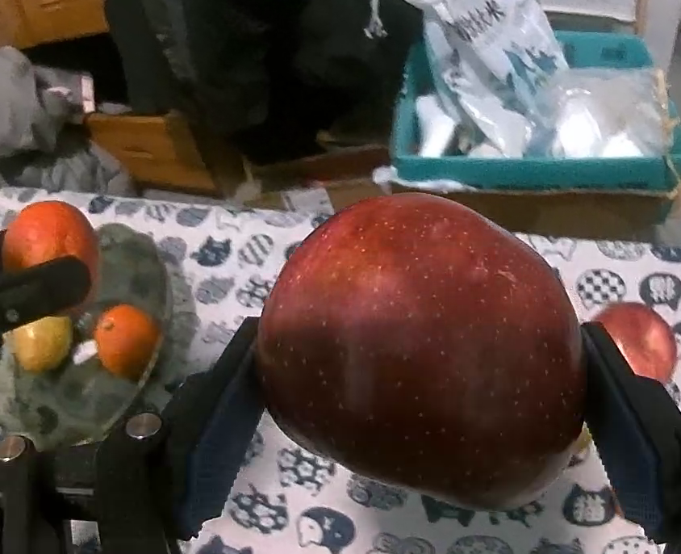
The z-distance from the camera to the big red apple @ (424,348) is 7.8 centimetres.
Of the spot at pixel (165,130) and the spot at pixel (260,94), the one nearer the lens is the spot at pixel (260,94).
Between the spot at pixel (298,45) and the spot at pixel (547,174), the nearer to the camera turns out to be the spot at pixel (547,174).
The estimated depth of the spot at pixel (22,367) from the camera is 41.8 centimetres.
